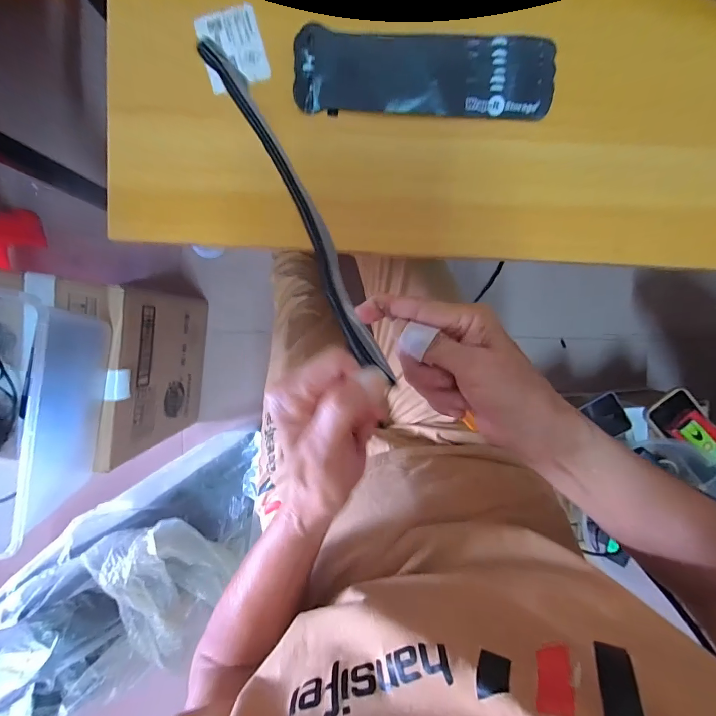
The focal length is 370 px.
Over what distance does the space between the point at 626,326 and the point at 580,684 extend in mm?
778

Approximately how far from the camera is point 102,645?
621mm

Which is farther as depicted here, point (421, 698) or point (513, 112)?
point (513, 112)

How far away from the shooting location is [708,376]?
812mm

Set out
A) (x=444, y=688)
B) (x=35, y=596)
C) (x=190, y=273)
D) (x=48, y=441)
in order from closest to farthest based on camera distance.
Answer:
(x=444, y=688) < (x=48, y=441) < (x=35, y=596) < (x=190, y=273)

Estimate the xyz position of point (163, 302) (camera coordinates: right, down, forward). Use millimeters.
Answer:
(-336, -95, 639)

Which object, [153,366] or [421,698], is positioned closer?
[421,698]

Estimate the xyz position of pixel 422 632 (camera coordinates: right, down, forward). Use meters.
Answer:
(0.035, 0.150, 0.201)

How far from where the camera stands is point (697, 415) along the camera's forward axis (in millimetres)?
594

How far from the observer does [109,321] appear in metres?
0.527

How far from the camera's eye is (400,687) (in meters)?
0.189

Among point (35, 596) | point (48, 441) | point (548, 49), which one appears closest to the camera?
point (548, 49)

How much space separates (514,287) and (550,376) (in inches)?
8.38

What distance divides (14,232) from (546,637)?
111.5 cm

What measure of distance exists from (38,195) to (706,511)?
113.0 cm

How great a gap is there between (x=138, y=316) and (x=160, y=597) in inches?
18.20

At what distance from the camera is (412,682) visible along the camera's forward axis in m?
0.187

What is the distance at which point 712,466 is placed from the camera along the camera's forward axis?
57.5 centimetres

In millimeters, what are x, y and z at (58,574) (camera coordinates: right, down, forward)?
(-486, 351, 600)

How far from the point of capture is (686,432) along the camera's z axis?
0.594m

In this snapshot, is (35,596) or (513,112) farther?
(35,596)

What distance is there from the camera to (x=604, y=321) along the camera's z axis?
767mm
